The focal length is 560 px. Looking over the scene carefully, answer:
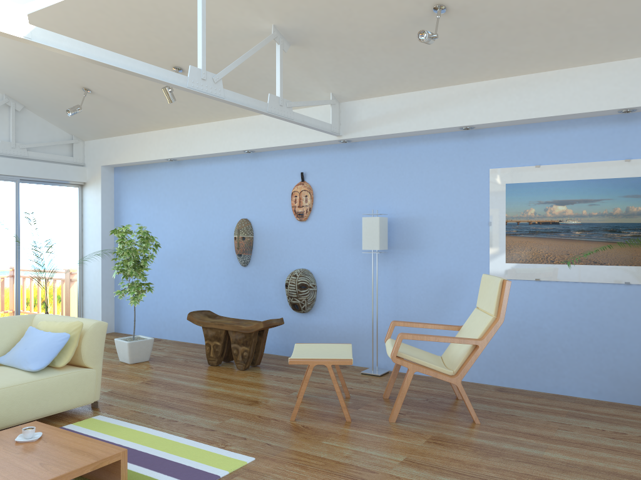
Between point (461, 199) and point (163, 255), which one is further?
point (163, 255)

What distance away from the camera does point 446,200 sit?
4.94 m

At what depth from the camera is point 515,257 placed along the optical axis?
462 cm

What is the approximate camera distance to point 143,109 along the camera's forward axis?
20.4ft

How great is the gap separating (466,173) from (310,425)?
2.53 metres

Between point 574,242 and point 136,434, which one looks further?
point 574,242

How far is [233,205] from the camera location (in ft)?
20.6

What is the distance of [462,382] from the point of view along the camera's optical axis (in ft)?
15.8

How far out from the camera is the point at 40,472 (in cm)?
249

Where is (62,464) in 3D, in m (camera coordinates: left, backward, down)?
(1.20, -2.58, 1.04)

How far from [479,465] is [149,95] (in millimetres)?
4784

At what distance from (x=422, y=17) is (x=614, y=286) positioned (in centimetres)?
249

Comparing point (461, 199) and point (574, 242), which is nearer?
point (574, 242)

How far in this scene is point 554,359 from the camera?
4.47 m

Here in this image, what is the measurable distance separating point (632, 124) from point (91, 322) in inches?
169

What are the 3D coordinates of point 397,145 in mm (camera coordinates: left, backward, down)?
(-718, -5200, -888)

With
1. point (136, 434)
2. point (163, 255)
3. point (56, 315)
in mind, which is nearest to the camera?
point (136, 434)

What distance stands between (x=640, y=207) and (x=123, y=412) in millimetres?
4091

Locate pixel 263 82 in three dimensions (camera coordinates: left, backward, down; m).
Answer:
(0.53, -5.22, -1.48)

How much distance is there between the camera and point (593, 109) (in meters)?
4.13

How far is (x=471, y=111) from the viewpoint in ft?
15.2

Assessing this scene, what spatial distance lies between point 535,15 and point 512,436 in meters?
2.80

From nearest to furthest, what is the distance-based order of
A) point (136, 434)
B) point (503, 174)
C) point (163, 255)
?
point (136, 434), point (503, 174), point (163, 255)
